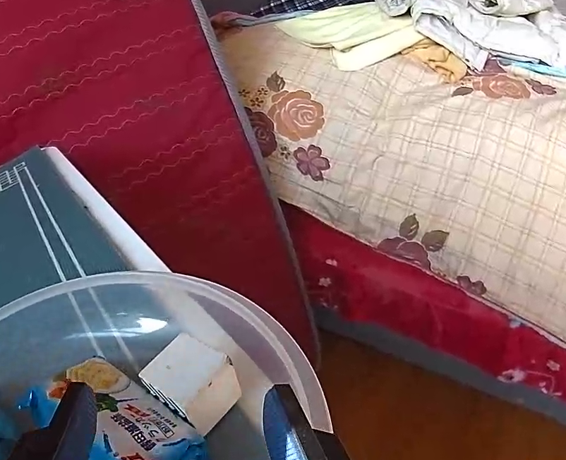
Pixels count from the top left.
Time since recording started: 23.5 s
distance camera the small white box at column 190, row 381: Its depth is about 16.8 centimeters.
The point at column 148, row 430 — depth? Looks like 15.1 centimeters.
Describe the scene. A clear plastic container holding a blue snack packet and a small white box is in the foreground, with dark gripper tips at the bottom edge. Behind it are a red quilted panel and a bed with a cream checked floral cover. Some clothes or cloths are piled on the bed.
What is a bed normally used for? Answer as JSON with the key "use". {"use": "sleeping or resting"}
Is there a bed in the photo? Yes, there is a bed with a floral checked cover.
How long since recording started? It has been 23.5 s since recording started.
